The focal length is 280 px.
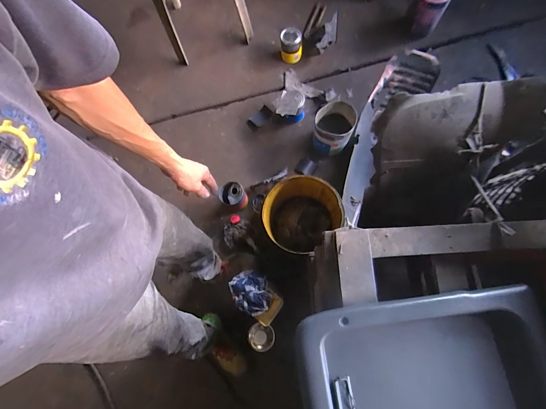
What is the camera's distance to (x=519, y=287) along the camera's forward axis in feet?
1.557

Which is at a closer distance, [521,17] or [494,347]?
[494,347]

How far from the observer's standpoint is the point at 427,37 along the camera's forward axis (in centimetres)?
129.7

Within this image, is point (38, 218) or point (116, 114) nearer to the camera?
point (38, 218)

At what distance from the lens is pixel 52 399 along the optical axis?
3.536 feet

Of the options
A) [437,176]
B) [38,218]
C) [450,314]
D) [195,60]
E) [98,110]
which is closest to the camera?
[38,218]

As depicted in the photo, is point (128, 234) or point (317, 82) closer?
point (128, 234)

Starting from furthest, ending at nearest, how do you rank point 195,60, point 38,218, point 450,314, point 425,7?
point 195,60 > point 425,7 > point 450,314 > point 38,218

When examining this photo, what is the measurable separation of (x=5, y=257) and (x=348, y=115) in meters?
1.157

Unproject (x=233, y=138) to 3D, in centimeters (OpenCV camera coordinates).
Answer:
(-19.0, -32.2, 134.5)

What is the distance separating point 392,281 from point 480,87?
529 millimetres

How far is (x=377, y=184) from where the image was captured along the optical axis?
695mm

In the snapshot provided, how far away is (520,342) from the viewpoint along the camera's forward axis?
0.456 metres

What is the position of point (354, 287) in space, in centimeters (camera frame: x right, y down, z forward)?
(15.2, 15.6, 51.9)

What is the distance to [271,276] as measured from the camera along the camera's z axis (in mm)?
1145

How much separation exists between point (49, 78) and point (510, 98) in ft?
2.523

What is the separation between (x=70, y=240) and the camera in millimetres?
260

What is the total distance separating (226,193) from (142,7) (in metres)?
1.227

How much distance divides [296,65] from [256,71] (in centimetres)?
21.6

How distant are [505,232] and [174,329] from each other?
0.759 meters

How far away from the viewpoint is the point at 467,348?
0.475 meters

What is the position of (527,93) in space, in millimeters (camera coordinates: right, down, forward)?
(509, -223, 554)

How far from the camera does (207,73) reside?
1422 millimetres
